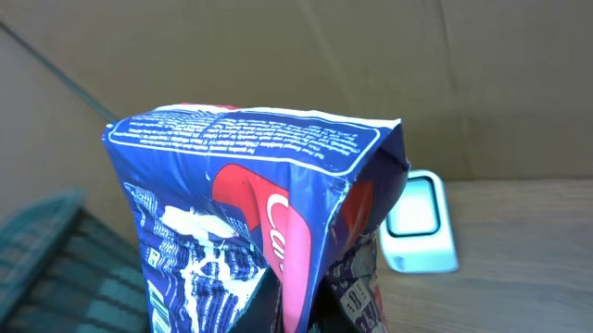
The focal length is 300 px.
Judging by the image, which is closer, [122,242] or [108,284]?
[108,284]

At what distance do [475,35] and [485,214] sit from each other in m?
0.25

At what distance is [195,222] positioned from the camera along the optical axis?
107mm

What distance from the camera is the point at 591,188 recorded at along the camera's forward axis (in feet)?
1.29

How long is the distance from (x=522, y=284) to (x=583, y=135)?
200 millimetres

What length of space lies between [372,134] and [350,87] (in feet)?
1.22

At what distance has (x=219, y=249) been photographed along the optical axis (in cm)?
10.8

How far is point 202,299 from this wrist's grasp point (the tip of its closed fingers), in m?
0.04

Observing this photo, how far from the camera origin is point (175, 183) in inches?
3.93

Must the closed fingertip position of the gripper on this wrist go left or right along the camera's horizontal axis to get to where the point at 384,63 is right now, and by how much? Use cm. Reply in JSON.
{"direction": "right", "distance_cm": 11.6}

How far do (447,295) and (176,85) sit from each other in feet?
1.82

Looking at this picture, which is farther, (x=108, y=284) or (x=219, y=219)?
(x=108, y=284)

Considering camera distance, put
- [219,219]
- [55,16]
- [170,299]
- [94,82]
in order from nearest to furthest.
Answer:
[219,219] < [170,299] < [55,16] < [94,82]

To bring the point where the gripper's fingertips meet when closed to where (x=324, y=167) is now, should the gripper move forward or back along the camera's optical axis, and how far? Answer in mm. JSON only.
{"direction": "back", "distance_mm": 25}

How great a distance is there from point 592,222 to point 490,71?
229 mm

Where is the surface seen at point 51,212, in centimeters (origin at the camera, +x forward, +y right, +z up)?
(51.8, -42.2, -8.2)

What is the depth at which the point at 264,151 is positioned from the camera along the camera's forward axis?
8.0 cm

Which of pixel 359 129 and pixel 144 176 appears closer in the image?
pixel 359 129

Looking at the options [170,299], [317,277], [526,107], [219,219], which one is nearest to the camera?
[317,277]

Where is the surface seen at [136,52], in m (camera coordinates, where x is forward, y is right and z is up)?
(0.527, -0.277, 0.199)

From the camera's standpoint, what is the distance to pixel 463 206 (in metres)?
0.46

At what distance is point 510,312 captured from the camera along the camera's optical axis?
0.35 meters

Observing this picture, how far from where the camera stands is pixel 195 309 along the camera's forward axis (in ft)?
0.38

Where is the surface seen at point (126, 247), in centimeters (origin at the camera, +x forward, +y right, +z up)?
(58.6, -32.8, -16.2)

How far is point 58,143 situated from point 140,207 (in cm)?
78.5

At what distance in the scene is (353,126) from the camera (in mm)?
85

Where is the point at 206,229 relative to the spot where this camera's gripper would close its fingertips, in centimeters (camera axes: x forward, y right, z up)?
(1.1, -3.1, 1.2)
